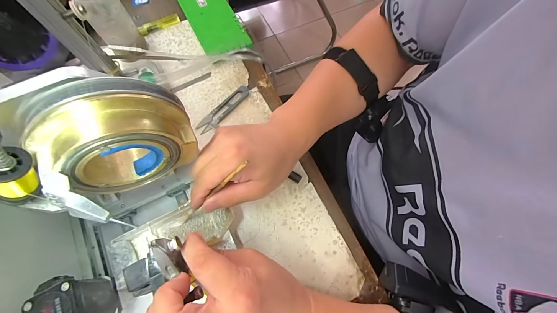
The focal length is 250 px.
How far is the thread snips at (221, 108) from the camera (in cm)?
39.9
